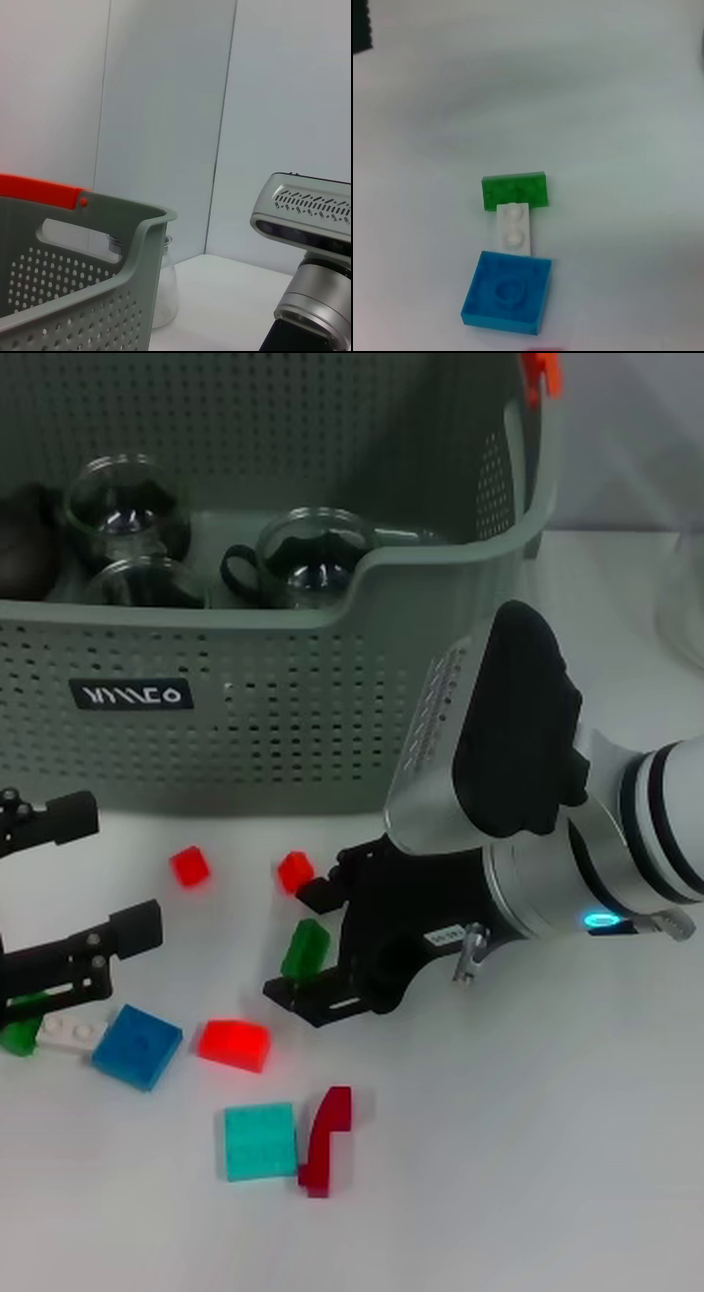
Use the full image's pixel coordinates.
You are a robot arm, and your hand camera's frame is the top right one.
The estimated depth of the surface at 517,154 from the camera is 29.5 cm.
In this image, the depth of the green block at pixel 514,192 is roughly 26.1 cm.
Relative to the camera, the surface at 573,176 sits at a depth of 28.1 cm.
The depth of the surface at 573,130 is 30.5 cm.
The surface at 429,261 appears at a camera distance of 25.0 cm.
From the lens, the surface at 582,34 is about 37.2 cm away.
